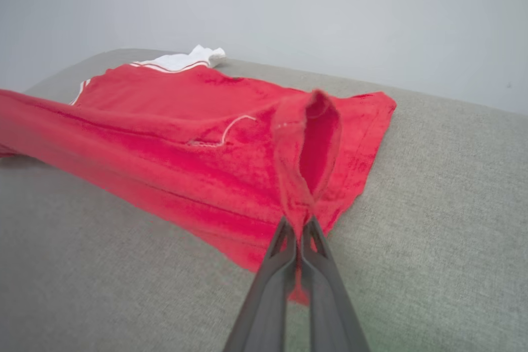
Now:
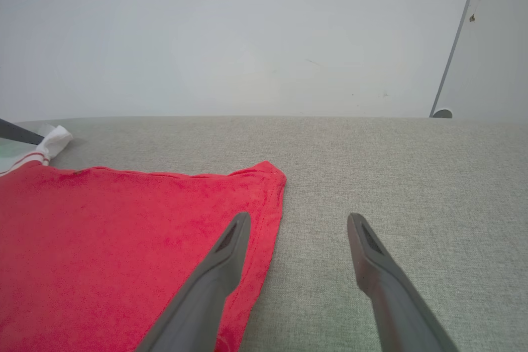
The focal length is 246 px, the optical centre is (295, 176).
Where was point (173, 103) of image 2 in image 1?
[280, 53]
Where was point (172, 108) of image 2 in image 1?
[278, 58]
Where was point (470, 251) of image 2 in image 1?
out of view
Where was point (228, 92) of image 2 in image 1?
[334, 51]
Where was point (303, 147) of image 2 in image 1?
[411, 122]
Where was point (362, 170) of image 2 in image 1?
[470, 159]
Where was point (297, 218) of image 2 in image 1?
[397, 187]
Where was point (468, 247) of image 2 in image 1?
out of view
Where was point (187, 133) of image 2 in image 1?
[299, 85]
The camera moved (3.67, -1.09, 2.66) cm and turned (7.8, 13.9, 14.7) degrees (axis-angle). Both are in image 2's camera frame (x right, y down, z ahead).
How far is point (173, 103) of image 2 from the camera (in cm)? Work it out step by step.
Same point in image 1: (280, 53)
Lens distortion: small
Without the rotation = (280, 53) rotated by (-7.8, -13.9, -14.7) degrees = (194, 102)
Parallax in x = 194 - 173 = 21 px
Pixels from centre = 194 - 295 = -101 px
Depth = (focal length · move right - pixels from centre · move ahead) / parallax = (246 · 3.67 - (-101) · 2.66) / 21 = (902.82 - (-268.66)) / 21 = 1171.48 / 21 = 55.8 cm
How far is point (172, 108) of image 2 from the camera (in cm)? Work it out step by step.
Same point in image 1: (278, 58)
Lens distortion: small
Without the rotation = (278, 58) rotated by (-7.8, -13.9, -14.7) degrees = (193, 107)
Parallax in x = 193 - 172 = 21 px
Pixels from centre = 193 - 295 = -102 px
Depth = (focal length · move right - pixels from centre · move ahead) / parallax = (246 · 3.67 - (-102) · 2.66) / 21 = (902.82 - (-271.32)) / 21 = 1174.14 / 21 = 55.9 cm
